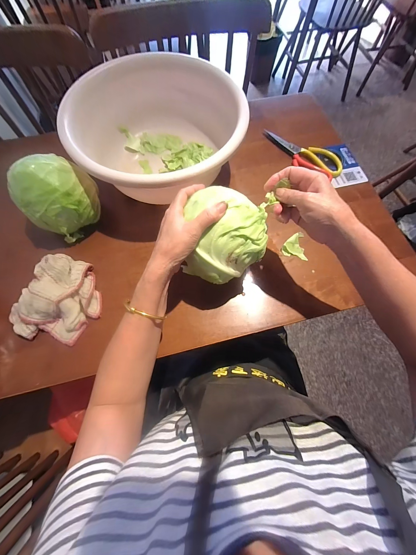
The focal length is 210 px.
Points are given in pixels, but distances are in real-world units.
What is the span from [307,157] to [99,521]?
666 mm

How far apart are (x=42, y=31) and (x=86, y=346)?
2.194ft

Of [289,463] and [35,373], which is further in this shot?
[35,373]

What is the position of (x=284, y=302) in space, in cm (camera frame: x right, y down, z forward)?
(14.5, 4.7, 39.9)

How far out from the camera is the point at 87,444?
24.2cm

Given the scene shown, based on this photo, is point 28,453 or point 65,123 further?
point 28,453

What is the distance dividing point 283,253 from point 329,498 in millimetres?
348

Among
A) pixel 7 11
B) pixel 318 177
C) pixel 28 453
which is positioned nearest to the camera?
pixel 318 177

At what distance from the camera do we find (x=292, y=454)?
20.3 centimetres

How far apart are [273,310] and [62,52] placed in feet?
2.45

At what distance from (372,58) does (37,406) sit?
2996mm

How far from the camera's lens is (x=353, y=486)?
0.18 meters

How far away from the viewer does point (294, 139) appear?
59.2 cm

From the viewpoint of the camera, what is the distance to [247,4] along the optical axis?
0.52m

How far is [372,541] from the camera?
14.2 cm

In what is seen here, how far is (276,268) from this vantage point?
0.42 metres

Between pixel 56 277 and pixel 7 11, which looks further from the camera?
pixel 7 11

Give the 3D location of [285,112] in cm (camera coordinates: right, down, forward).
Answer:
(21.0, -44.5, 57.1)

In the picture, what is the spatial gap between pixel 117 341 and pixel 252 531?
0.742 ft

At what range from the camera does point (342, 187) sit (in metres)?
0.48

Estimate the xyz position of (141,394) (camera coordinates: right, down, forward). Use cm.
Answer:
(-9.6, 16.8, 30.4)

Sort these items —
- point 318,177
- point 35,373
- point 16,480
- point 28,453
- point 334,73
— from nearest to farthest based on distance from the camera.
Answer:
point 318,177 → point 35,373 → point 16,480 → point 28,453 → point 334,73

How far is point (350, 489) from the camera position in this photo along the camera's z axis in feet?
0.58
